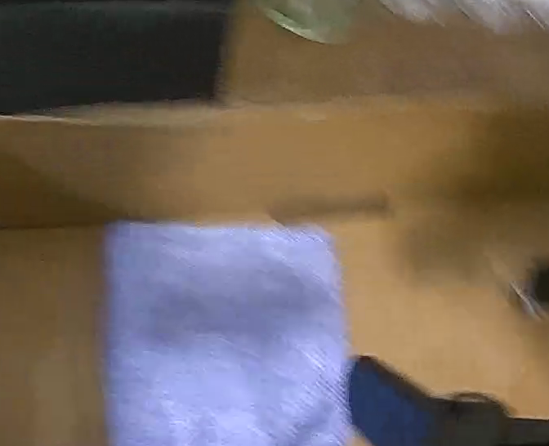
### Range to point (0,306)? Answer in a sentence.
It's 21.5 centimetres away.

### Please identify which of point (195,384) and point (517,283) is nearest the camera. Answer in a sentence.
Point (195,384) is in front.

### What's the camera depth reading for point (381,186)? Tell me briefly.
27.2 centimetres.

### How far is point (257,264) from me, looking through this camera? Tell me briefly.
Close to 23.9 centimetres.

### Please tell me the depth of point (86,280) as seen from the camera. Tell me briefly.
22.7 centimetres, roughly.

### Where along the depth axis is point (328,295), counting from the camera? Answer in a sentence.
It's roughly 23.9 centimetres from the lens.

